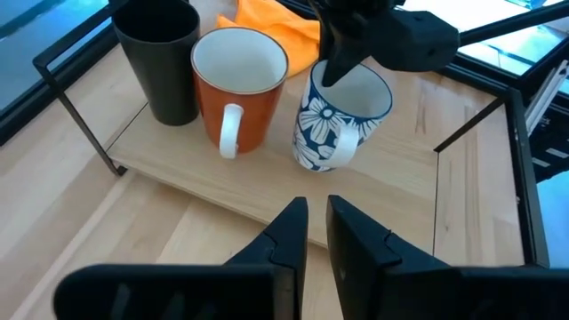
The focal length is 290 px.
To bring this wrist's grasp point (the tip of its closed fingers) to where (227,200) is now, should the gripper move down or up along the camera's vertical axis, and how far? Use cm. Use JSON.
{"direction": "down", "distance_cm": 2.4}

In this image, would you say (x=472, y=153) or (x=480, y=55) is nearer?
(x=472, y=153)

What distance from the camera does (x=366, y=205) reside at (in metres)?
0.362

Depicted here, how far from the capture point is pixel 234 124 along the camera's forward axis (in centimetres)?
25.9

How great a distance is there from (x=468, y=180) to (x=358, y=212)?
47.6cm

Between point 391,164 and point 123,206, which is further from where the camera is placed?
point 391,164

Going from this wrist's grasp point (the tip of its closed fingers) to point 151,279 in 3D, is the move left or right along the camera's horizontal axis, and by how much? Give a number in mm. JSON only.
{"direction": "left", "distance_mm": 26}

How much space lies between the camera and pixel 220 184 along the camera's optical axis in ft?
1.110

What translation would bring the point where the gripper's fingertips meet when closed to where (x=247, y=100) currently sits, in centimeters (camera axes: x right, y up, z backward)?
(-4.7, 7.6, -15.6)

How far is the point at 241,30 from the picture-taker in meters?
0.301

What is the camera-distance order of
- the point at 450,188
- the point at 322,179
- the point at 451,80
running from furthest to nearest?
the point at 451,80, the point at 450,188, the point at 322,179

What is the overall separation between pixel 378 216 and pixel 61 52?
0.354 meters

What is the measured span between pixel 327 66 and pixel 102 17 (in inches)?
8.24

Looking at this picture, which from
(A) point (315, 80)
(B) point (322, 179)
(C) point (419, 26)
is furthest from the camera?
(B) point (322, 179)

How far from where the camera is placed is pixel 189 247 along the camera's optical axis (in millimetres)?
336

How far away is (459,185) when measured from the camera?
46.7 cm

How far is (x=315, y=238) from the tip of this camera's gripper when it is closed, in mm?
229

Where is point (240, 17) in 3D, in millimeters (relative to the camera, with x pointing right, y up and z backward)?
(-89, 277, -544)

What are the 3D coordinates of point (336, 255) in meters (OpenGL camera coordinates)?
(0.015, -0.029, -0.089)

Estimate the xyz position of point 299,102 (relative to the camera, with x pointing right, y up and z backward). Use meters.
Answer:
(0.018, 0.090, -0.429)

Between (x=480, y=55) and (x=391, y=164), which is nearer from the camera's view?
(x=391, y=164)

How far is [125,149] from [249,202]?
0.516ft

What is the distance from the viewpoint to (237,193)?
0.337m

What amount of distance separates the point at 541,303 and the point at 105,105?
1.600 ft

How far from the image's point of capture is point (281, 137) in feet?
1.278

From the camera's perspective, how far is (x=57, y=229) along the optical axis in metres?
0.318

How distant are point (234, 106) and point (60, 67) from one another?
31.8 cm
